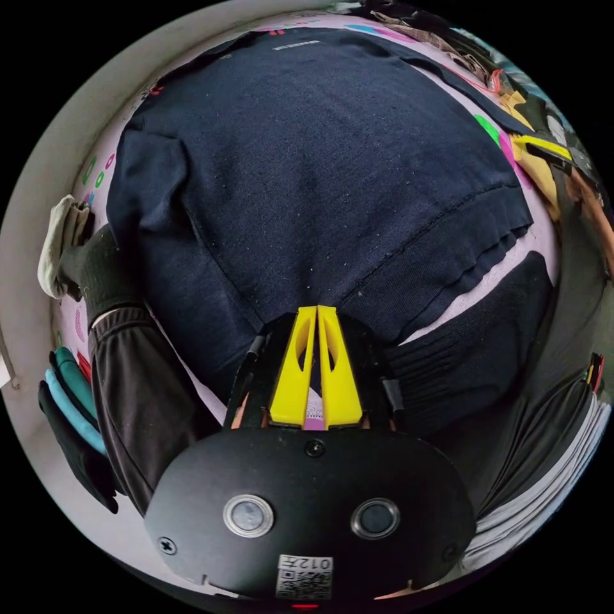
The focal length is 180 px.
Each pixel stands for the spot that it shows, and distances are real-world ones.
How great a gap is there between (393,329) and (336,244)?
102 millimetres

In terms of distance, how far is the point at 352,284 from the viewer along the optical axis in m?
0.17

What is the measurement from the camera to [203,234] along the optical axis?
0.17 meters

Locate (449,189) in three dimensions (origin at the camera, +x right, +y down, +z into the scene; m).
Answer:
(0.166, -0.147, 0.143)

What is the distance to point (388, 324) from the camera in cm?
17.1

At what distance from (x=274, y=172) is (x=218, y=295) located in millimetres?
150

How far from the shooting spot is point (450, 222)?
150 millimetres

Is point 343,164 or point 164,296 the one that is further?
point 164,296

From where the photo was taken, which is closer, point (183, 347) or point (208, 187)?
point (208, 187)

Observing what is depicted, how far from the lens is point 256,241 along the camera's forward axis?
0.528 ft

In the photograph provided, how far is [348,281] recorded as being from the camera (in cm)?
16.9

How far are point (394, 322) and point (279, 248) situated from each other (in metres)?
0.14

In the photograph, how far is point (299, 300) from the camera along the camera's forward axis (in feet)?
0.57

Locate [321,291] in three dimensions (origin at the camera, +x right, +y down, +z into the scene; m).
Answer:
(0.011, -0.021, 0.173)

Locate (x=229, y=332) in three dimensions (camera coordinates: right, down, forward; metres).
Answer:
(-0.099, 0.023, 0.206)

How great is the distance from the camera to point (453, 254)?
15.7 cm

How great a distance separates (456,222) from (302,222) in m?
0.18

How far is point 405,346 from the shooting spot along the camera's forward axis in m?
0.17

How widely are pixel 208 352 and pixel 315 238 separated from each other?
0.19 m
